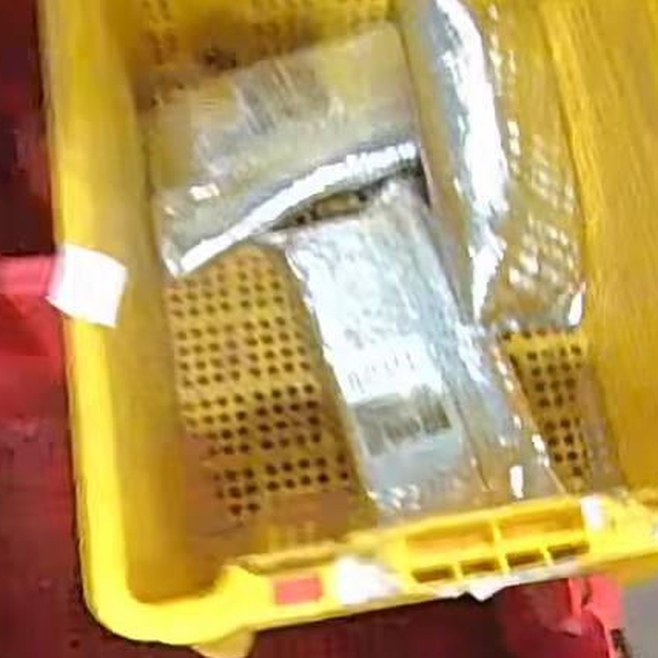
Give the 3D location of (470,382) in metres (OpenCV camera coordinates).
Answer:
(0.108, 0.041, 0.790)

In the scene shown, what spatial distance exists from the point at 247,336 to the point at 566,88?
1.080 feet

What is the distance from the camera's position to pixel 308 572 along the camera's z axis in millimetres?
511

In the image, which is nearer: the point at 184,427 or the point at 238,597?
the point at 238,597

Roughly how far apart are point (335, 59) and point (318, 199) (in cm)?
12.4

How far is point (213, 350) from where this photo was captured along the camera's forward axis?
2.914 ft

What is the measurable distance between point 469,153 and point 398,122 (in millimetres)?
76

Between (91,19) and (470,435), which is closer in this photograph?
(470,435)

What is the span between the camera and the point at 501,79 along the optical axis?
0.848m

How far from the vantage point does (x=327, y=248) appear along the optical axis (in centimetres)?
83.2

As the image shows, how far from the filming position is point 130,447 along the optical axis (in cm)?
85.9

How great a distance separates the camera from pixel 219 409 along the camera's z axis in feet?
2.805

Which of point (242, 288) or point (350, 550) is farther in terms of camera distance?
point (242, 288)

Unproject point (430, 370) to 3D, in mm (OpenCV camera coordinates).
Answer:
(78, 32, 794)

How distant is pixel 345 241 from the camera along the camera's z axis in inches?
32.94

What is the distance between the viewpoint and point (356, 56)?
90.3 centimetres

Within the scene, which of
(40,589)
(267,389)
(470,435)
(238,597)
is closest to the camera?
(238,597)

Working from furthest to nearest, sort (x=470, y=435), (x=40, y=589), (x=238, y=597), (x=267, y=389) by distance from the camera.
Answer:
(x=40, y=589) > (x=267, y=389) > (x=470, y=435) > (x=238, y=597)

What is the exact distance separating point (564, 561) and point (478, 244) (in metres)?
0.317

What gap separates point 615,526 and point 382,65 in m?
0.499

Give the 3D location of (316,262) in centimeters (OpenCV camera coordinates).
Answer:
(-0.9, -5.2, 83.3)

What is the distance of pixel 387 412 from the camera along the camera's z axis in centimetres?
78.4

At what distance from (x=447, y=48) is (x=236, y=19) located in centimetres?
20.9
